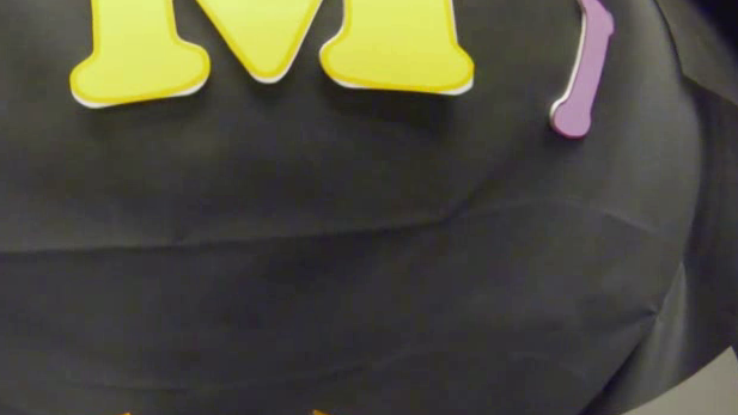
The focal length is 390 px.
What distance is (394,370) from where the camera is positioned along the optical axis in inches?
25.64

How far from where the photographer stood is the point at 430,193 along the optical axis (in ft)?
1.50

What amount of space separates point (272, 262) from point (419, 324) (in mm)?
290

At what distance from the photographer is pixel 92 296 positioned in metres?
0.37

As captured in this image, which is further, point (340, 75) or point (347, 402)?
point (347, 402)

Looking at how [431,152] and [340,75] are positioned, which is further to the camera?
[431,152]

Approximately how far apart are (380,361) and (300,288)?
10.40 inches

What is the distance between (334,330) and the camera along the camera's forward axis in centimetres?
53.6

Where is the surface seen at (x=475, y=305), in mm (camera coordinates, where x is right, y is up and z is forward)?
(184, -171, 619)

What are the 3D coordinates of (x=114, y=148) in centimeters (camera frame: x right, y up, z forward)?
(-21.7, 7.0, 29.3)

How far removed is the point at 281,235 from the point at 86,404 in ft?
1.79

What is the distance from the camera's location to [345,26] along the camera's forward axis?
0.31m

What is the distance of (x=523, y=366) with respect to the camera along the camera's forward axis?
2.424 feet

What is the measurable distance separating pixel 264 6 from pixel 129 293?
38.4 cm

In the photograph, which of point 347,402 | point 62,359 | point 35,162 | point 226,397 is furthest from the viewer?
point 347,402

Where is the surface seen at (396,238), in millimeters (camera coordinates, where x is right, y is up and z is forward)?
(34, -41, 477)

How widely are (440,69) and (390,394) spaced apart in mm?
646

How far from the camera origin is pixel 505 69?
40.7 cm

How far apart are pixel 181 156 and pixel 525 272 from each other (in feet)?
1.82

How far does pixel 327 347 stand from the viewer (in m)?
0.55

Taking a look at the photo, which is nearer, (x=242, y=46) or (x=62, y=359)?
(x=242, y=46)

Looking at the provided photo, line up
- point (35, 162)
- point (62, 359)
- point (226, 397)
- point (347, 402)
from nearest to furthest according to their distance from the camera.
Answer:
1. point (35, 162)
2. point (62, 359)
3. point (226, 397)
4. point (347, 402)

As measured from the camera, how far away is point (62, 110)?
25.7 centimetres
